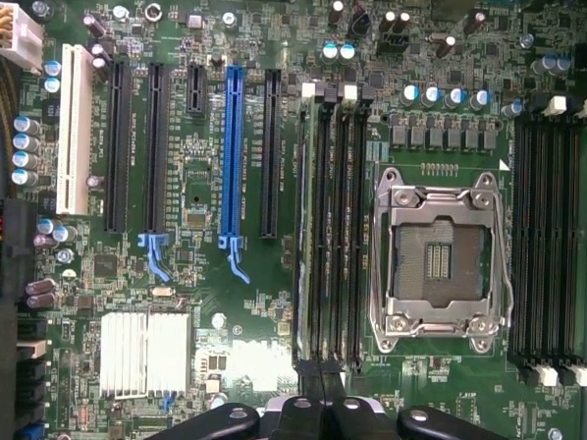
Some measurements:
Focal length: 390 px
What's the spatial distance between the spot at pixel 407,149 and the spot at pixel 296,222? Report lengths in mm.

About 76 mm.

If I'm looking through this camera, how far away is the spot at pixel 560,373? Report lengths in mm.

Maybe 206 mm.

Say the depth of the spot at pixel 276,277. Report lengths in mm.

The spot at pixel 276,277 sits about 215 mm away.

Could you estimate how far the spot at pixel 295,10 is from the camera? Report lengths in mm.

220 mm from the camera.

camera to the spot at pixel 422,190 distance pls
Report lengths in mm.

It's about 215 mm away.

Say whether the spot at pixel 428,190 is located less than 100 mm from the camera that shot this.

No

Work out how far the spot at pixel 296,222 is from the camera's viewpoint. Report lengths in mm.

Around 216 mm.

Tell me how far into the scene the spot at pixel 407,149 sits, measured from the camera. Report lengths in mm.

About 220 mm.

